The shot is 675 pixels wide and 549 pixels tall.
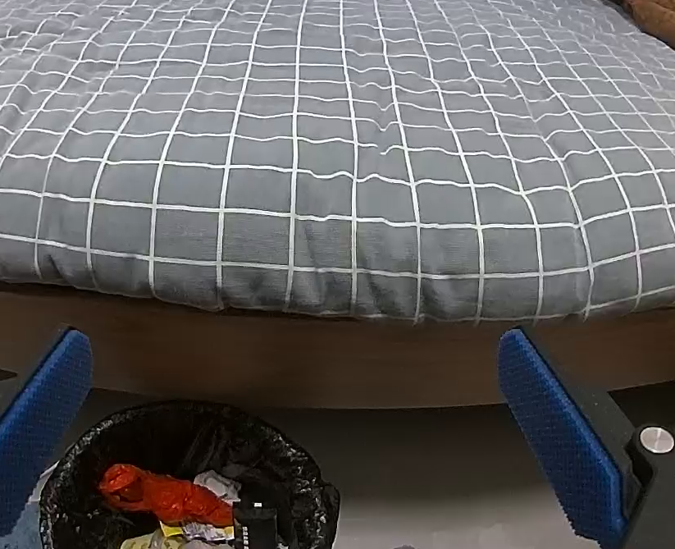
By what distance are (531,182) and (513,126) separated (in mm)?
81

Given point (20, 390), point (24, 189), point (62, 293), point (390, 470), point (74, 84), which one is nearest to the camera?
point (20, 390)

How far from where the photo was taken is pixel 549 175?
15.92 inches

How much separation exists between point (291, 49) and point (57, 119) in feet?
0.86

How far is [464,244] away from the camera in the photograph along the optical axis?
36.3 centimetres

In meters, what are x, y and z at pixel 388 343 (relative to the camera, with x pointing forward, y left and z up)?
(0.436, -0.044, -0.060)

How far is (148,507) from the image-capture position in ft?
1.72

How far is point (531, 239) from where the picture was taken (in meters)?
0.37

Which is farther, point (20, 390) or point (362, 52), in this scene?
point (362, 52)

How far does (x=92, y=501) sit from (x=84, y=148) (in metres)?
0.39

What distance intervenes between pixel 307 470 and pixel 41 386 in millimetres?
435

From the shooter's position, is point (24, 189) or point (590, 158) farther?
point (590, 158)

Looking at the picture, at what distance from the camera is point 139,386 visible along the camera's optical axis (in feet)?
1.67

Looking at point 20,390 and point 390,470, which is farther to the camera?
point 390,470

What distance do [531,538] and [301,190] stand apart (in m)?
0.66

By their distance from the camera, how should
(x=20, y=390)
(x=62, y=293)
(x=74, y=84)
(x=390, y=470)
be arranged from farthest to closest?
(x=390, y=470) > (x=74, y=84) > (x=62, y=293) > (x=20, y=390)

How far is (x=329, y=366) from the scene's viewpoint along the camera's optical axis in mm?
466

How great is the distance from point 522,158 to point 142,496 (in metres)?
0.53

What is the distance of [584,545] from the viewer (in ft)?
2.16

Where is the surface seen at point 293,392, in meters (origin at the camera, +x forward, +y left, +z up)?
(0.509, 0.044, -0.122)

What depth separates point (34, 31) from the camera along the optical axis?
509 millimetres

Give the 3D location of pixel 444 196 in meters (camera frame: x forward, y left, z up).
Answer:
(0.375, -0.082, 0.057)

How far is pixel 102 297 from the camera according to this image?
0.39 m
